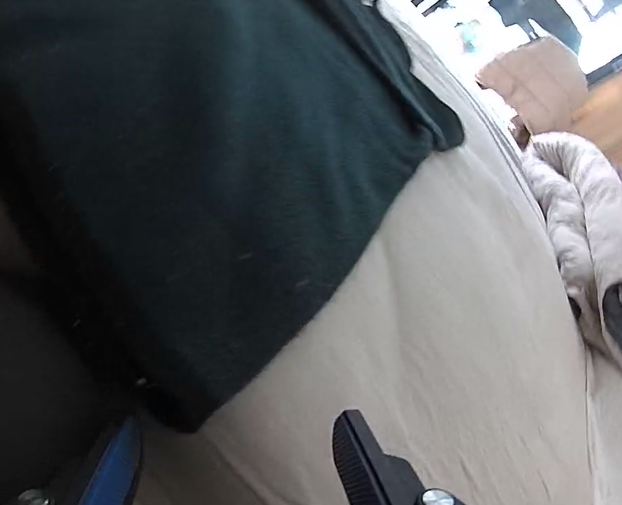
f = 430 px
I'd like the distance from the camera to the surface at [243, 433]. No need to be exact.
From where the picture was taken, the surface at [243, 433] is about 0.15 m away.
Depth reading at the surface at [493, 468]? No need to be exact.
The distance from the camera to the surface at [493, 468] comes out to 0.30 m.
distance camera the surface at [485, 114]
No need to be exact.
The camera is separated from the surface at [485, 114] by 1.21 m.
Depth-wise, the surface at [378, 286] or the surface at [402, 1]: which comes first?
Of the surface at [378, 286] and the surface at [402, 1], the lower depth value goes to the surface at [378, 286].
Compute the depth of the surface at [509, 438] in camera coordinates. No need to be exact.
The surface at [509, 438] lies at roughly 0.35 m from the camera.
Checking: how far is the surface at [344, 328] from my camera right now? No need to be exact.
Along the camera's viewing axis, the surface at [344, 328] is 0.22 m out.
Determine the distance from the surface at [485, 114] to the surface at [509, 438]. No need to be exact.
The real-world distance between the surface at [485, 114] and the surface at [509, 438] is approximately 1.10 m.
